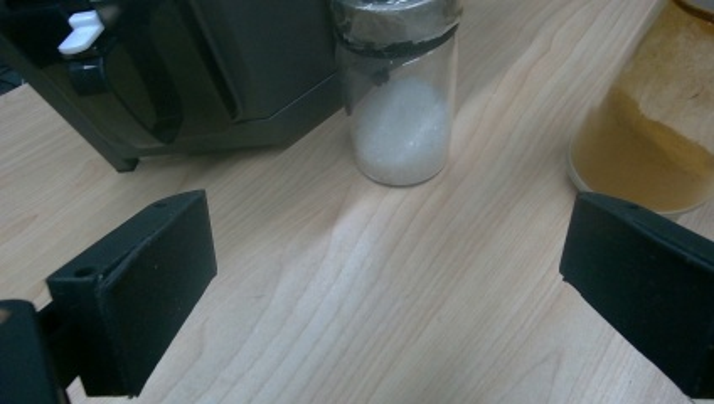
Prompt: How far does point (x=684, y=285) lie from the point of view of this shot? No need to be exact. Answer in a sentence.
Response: The range from the camera to point (x=684, y=285) is 0.06 m.

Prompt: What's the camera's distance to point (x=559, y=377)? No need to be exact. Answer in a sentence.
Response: The distance from the camera to point (x=559, y=377) comes out to 0.14 m.

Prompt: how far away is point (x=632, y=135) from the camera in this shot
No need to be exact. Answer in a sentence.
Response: The camera sees point (x=632, y=135) at a depth of 0.15 m.

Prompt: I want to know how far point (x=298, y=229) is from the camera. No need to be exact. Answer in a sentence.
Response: The z-distance from the camera to point (x=298, y=229) is 0.20 m.

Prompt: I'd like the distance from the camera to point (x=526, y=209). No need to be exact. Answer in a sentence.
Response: Along the camera's viewing axis, point (x=526, y=209) is 0.19 m out.

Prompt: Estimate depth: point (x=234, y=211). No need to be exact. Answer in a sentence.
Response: Measured from the camera, point (x=234, y=211) is 0.21 m away.

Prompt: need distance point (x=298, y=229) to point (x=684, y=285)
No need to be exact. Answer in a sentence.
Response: As the crow flies, point (x=298, y=229) to point (x=684, y=285) is 0.16 m.

